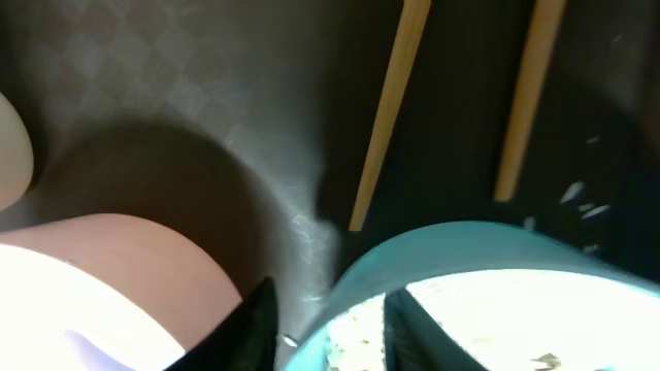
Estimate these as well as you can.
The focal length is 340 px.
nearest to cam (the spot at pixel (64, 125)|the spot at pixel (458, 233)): The spot at pixel (458, 233)
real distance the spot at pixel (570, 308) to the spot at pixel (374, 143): 8.1 cm
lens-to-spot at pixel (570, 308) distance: 10.5 cm
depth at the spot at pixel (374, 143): 10.7 cm
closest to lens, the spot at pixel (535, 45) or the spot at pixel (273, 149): The spot at pixel (535, 45)
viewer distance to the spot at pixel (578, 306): 10.4 cm
